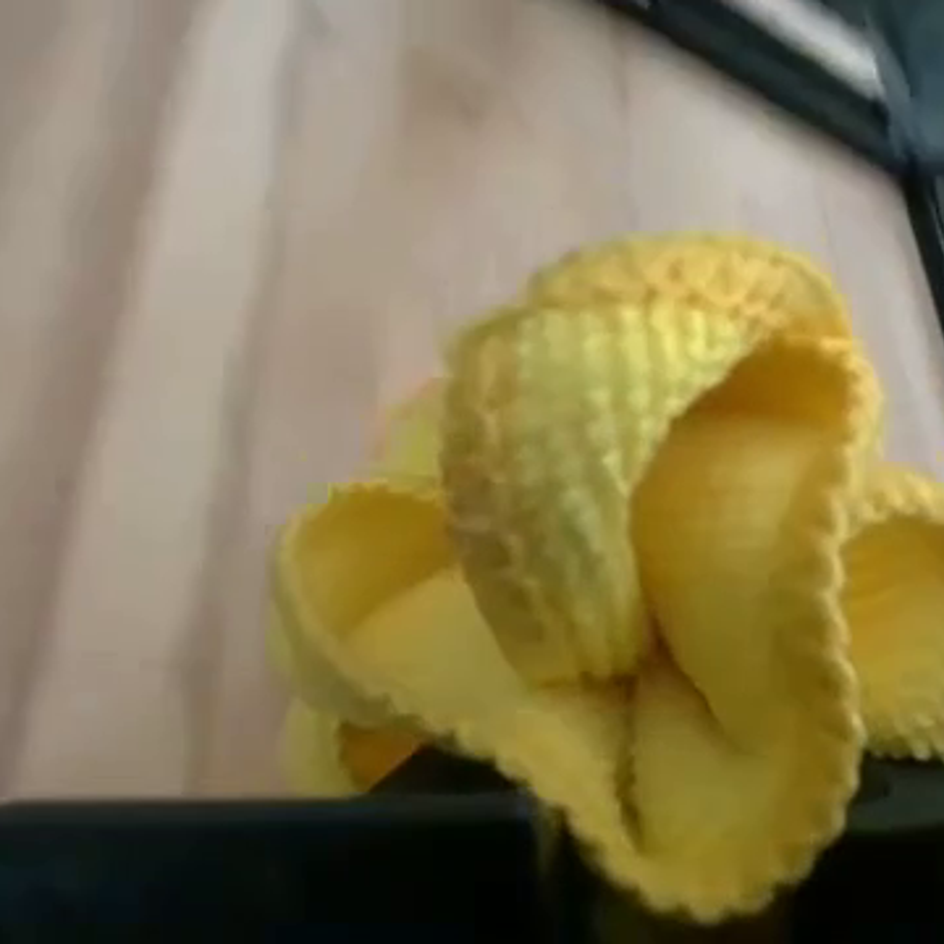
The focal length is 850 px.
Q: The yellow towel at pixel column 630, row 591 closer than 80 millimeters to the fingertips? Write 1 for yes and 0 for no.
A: 1
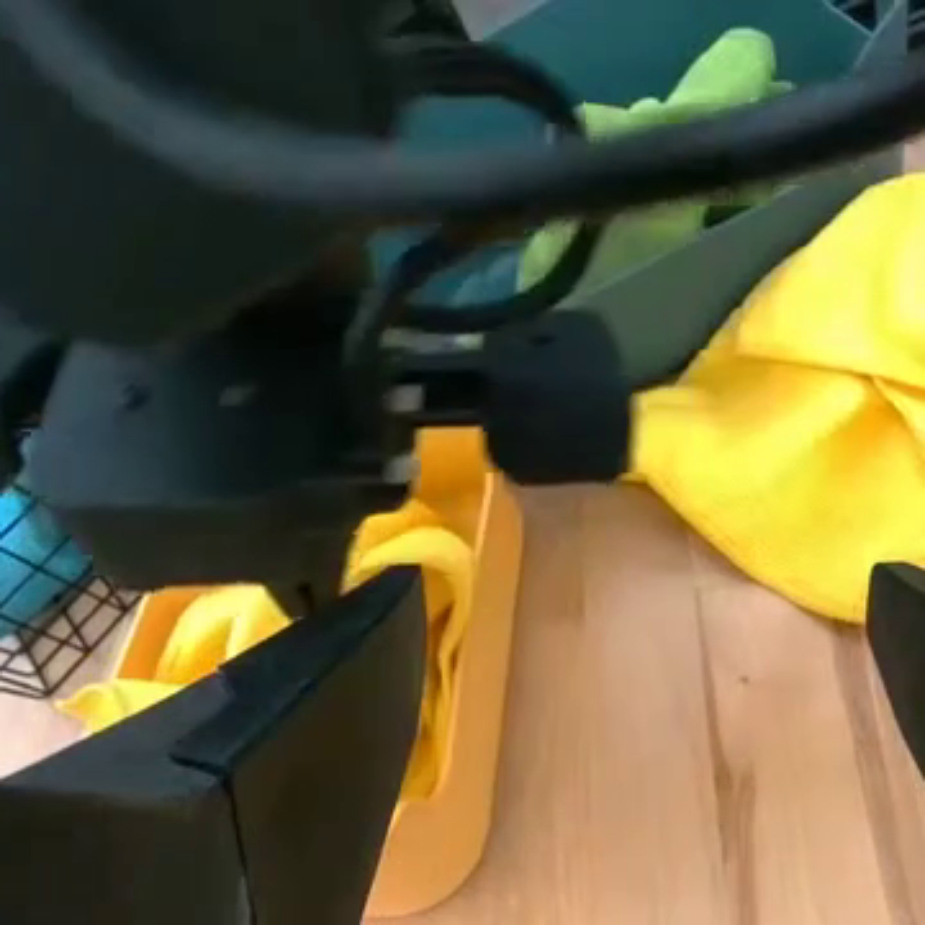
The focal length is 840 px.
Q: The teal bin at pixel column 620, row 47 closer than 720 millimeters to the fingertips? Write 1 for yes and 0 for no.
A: 1
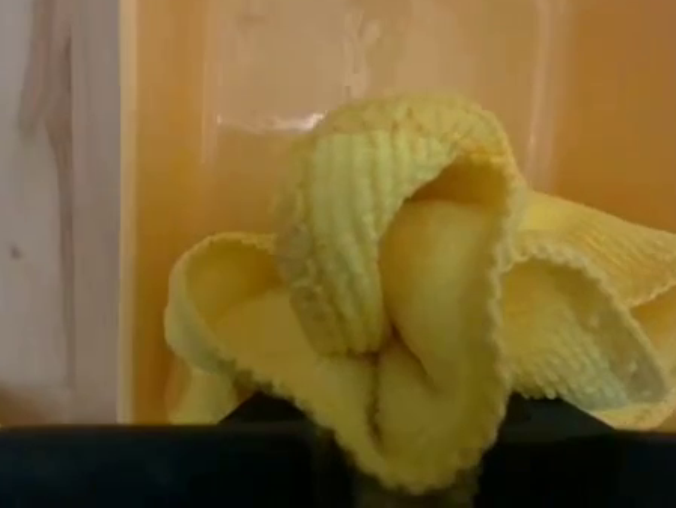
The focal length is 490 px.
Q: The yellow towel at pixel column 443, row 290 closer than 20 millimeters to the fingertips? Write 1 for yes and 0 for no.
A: 0
